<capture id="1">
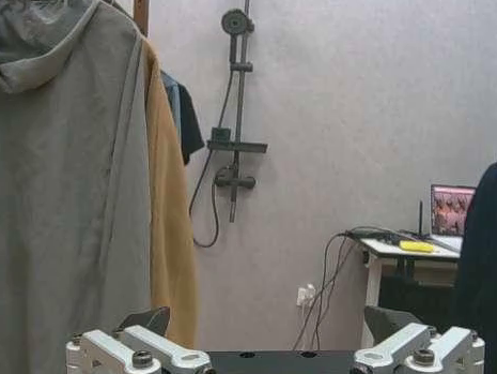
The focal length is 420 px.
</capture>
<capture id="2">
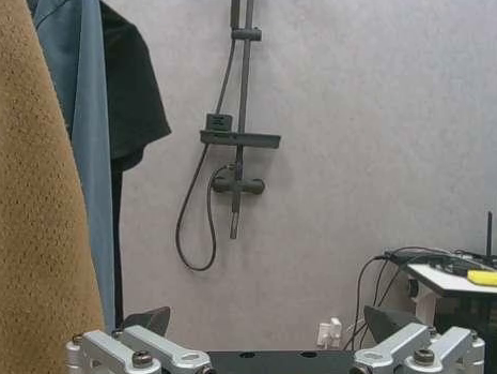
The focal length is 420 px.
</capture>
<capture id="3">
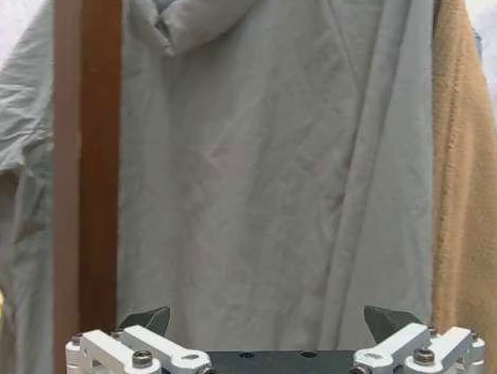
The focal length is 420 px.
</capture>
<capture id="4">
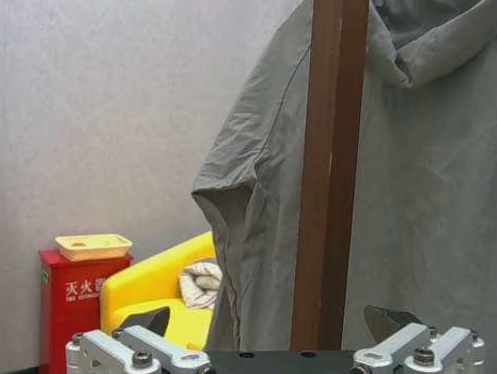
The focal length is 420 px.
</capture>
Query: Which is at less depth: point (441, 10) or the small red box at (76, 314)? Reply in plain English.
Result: Point (441, 10).
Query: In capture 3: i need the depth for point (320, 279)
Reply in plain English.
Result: Maybe 0.3 m.
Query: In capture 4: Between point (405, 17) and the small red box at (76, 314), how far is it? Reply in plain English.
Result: It comes to 1.6 m.
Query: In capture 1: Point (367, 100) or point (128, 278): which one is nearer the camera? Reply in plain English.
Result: Going with point (128, 278).
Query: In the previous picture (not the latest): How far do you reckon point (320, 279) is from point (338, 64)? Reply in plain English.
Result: Estimated: 0.2 m.
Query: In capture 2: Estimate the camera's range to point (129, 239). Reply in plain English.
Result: Approximately 1.6 m.
